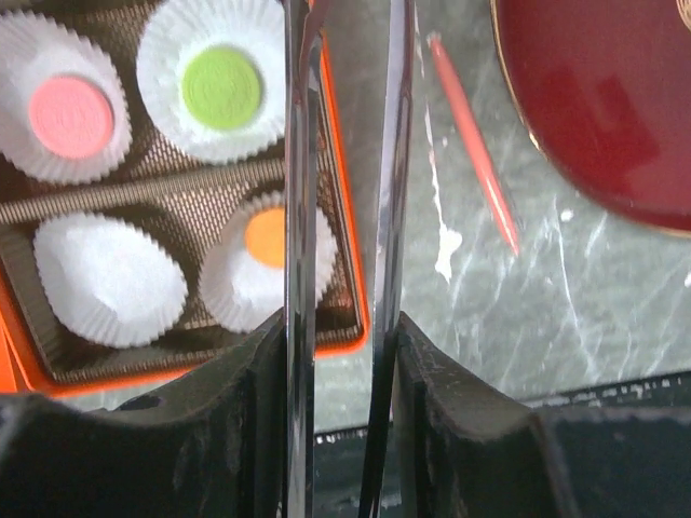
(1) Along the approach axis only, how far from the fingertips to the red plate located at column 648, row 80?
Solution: around 18.8 cm
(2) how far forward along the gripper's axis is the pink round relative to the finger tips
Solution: around 14.9 cm
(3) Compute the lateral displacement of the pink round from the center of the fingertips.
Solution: 16.1 cm to the left
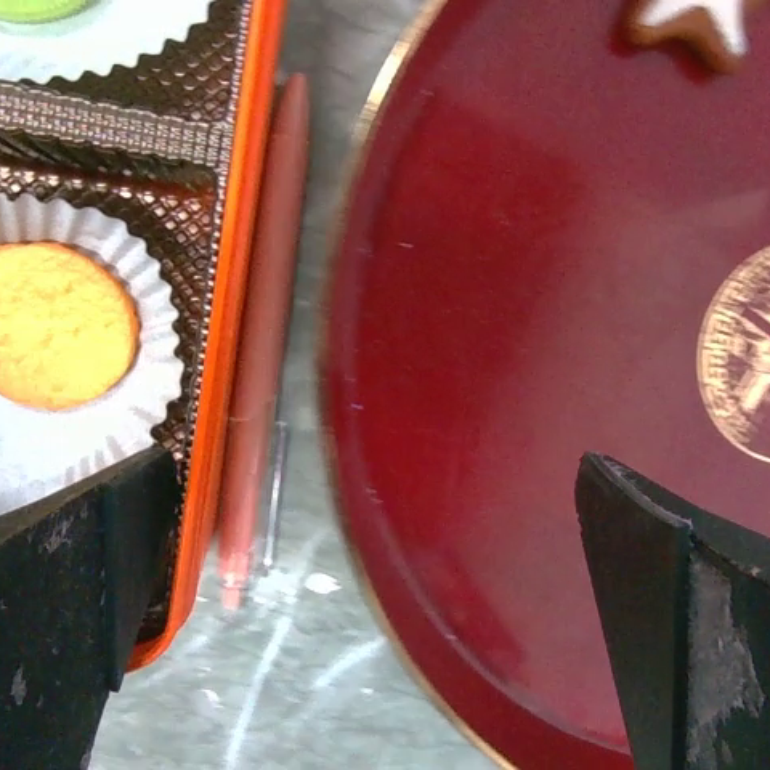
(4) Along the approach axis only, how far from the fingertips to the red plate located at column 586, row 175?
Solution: around 9.0 cm
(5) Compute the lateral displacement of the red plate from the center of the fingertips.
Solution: 5.8 cm to the right
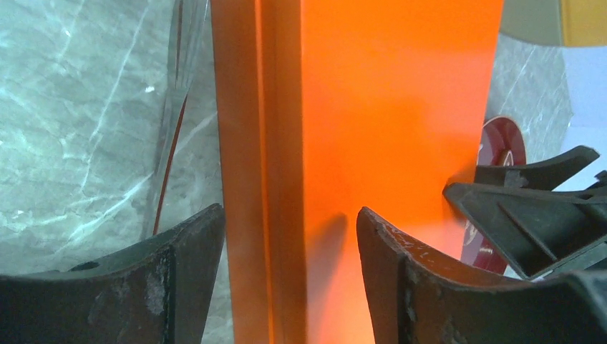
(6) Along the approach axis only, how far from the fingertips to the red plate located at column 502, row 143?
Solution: around 24.7 cm
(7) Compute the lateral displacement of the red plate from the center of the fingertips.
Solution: 30.4 cm to the right
